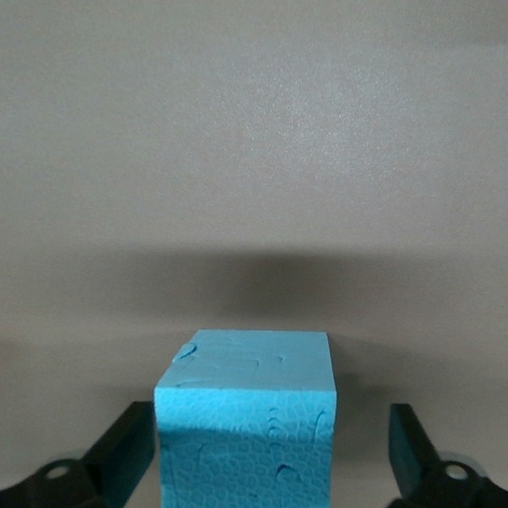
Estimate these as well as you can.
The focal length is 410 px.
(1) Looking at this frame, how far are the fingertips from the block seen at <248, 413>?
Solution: About 3.5 cm.
